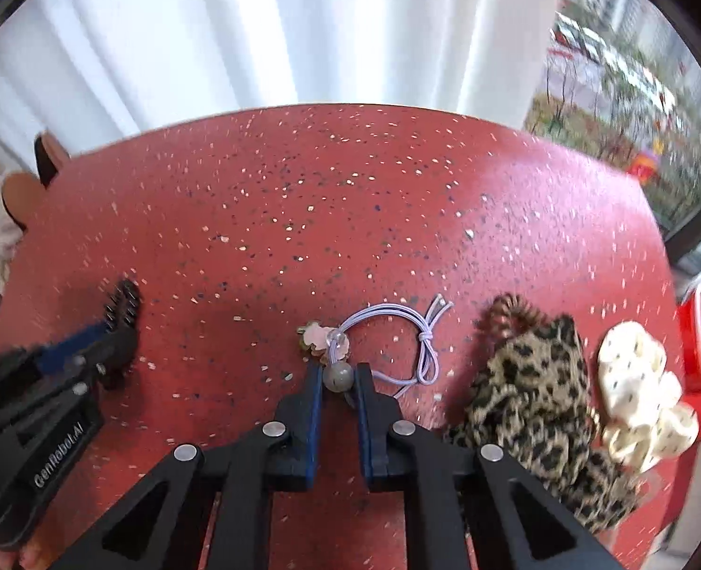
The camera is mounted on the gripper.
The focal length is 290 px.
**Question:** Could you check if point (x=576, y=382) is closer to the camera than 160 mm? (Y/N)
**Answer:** Y

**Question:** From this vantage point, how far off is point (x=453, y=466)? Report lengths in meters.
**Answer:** 0.062 m

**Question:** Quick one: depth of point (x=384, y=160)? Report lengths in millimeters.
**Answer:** 181 mm

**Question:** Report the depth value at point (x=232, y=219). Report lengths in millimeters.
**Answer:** 167 mm

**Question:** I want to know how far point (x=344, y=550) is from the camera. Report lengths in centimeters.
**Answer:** 9.3 cm

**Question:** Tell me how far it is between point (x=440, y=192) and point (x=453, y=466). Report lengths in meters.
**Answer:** 0.152 m

